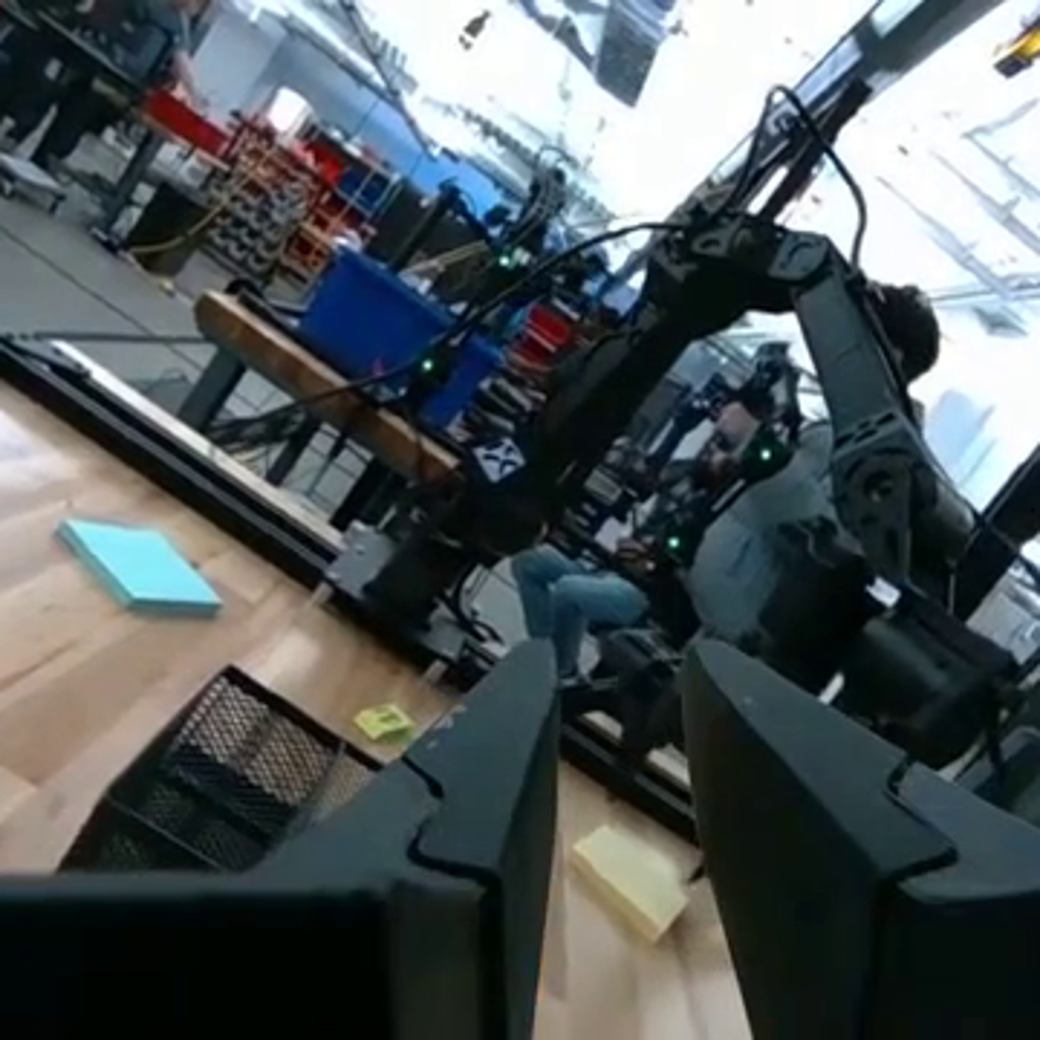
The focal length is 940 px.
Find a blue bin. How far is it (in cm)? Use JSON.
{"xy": [377, 319], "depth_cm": 206.6}
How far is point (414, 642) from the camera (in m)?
0.745
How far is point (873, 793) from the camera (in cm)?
6.9
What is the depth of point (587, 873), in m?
0.620
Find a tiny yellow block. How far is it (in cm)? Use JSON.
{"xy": [634, 876], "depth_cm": 66.3}
